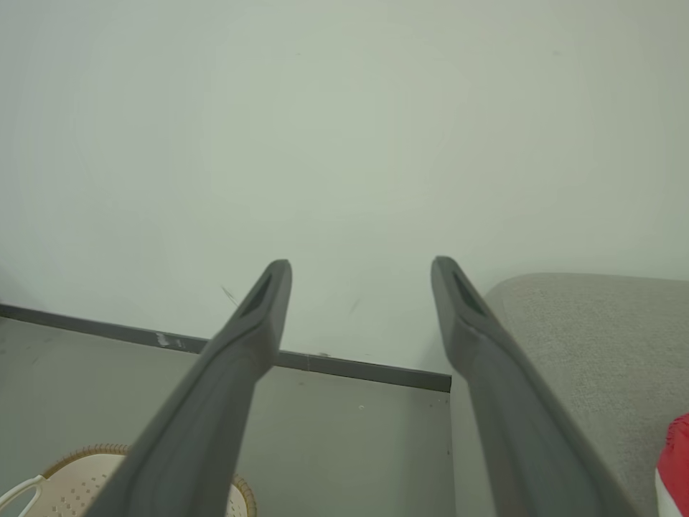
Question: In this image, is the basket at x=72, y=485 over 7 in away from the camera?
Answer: yes

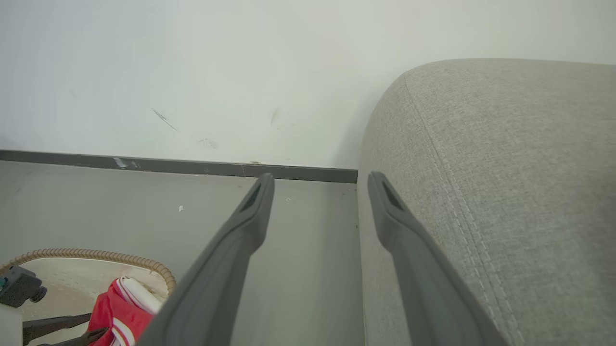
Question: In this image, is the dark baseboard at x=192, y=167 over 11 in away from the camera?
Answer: yes

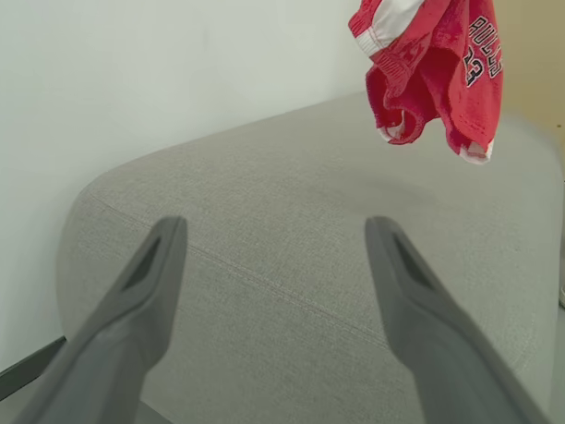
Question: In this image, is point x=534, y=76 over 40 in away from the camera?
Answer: yes

